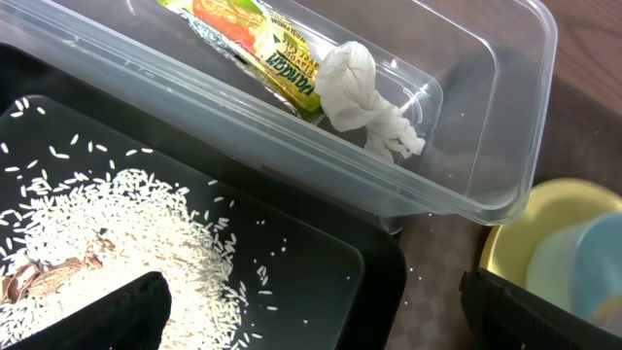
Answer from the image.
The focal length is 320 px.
(1) How far away from the viewer does the spot at pixel (573, 304) sit?
a. 9.0 inches b. 15.9 inches c. 2.9 inches d. 5.1 inches
Solution: a. 9.0 inches
(2) checking depth order, the spot at pixel (600, 196) or the spot at pixel (198, 40) nearer the camera?
a. the spot at pixel (600, 196) b. the spot at pixel (198, 40)
Solution: b. the spot at pixel (198, 40)
(3) When you look at this picture and think about how far things are from the camera, which would you say is nearer, the spot at pixel (87, 132) or the spot at pixel (594, 77)?
a. the spot at pixel (87, 132) b. the spot at pixel (594, 77)
Solution: a. the spot at pixel (87, 132)
(4) How far does the camera sit from the spot at pixel (39, 138)?
a. 3.7 inches b. 7.6 inches
Solution: b. 7.6 inches
(5) Length of the straight line joining the spot at pixel (594, 77) and the spot at pixel (39, 138)?
a. 19.0 inches b. 9.7 inches
Solution: a. 19.0 inches
(6) Can you tell how far the spot at pixel (320, 306) is from the camera?
a. 5.1 inches b. 8.2 inches
Solution: b. 8.2 inches
(7) What's the 3D distance the spot at pixel (320, 306) to the spot at pixel (600, 196)?
a. 10.2 inches b. 20.6 inches
Solution: a. 10.2 inches
